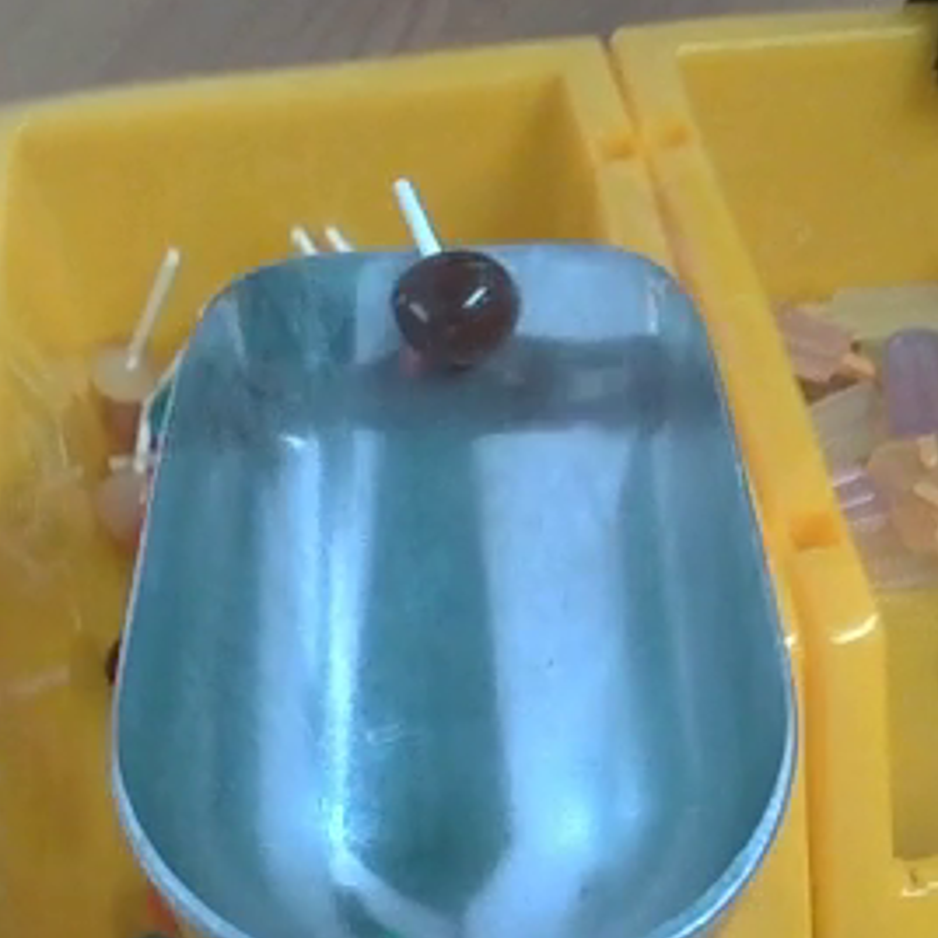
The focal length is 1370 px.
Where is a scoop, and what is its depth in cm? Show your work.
Position in the image: (460, 715)
Endpoints: (138, 855), (761, 855)
Size in pixels = 761 - 138 = 623 px
Physical size: about 4.8 cm
Distance from the camera = focal length * physical size / size in pixels = 1370 * 4.8 / 623 = 10.6 cm
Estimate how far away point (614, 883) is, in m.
0.106
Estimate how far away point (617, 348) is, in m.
0.138
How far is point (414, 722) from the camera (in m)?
0.117
